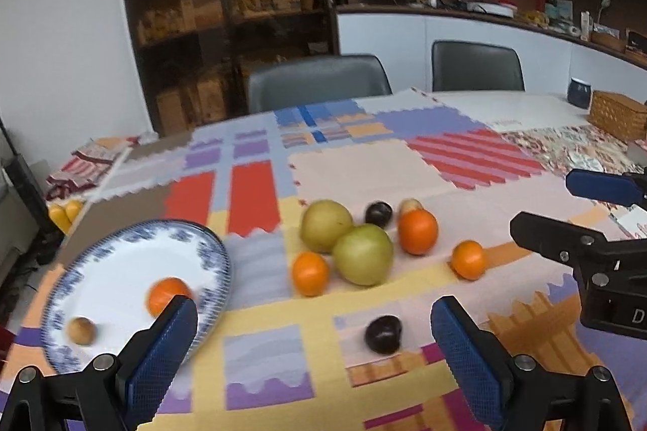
Tell me the width of the large green fruit @ (363, 252) in the real world. 4.6 cm
Tell me the distance from the camera to the big orange @ (165, 290). 21.5 cm
distance from camera to the blue-rimmed plate @ (106, 285)? 26.5 cm
